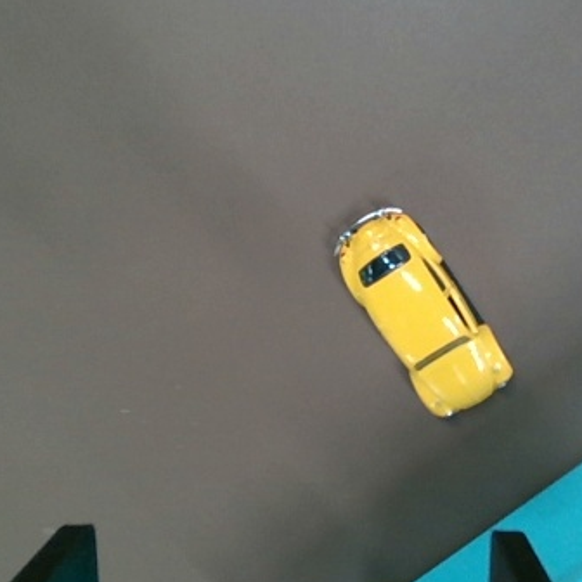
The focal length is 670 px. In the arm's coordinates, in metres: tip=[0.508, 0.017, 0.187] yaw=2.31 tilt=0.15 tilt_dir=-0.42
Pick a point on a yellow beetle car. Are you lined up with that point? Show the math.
Yellow beetle car: at (395, 272)
Spot straight below the gripper: (369, 348)
Gap right in the image ~ 0.016 m
Gap up in the image ~ 0.044 m
Image right, in the arm's axes = (cos(yaw), sin(yaw)) = (cos(2.31), sin(2.31)) = (-0.674, 0.739)
Image up, in the arm's axes = (-sin(yaw), cos(yaw)) = (-0.739, -0.674)
Move = gap right * image right + gap up * image up = 0.016 * (-0.674, 0.739) + 0.044 * (-0.739, -0.674) = (-0.043, -0.018) m
New position = tip + move = (0.508, 0.017) + (-0.043, -0.018) = (0.465, -0.001) m
Length of the move = sqrt((-0.043)**2 + (-0.018)**2) = 0.047 m
Lined up (within 0.02 m)? 0.047 >= 0.02, so no
